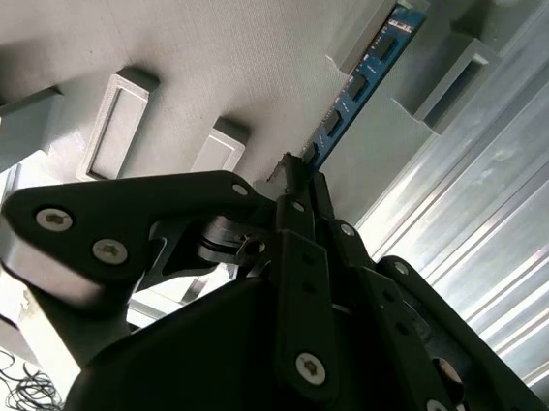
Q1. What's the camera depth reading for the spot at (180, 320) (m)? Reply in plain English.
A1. In this image, the depth of the spot at (180, 320) is roughly 0.071 m.

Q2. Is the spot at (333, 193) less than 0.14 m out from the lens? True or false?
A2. False

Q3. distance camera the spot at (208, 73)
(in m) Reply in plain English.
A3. The camera sees the spot at (208, 73) at a depth of 0.170 m.

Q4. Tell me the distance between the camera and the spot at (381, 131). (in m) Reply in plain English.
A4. The estimated depth of the spot at (381, 131) from the camera is 0.181 m.

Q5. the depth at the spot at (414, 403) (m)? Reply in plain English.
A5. The spot at (414, 403) has a depth from the camera of 0.067 m.

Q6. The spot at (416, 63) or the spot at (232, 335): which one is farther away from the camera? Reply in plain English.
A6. Out of the spot at (416, 63) and the spot at (232, 335), the one further from the camera is the spot at (416, 63).

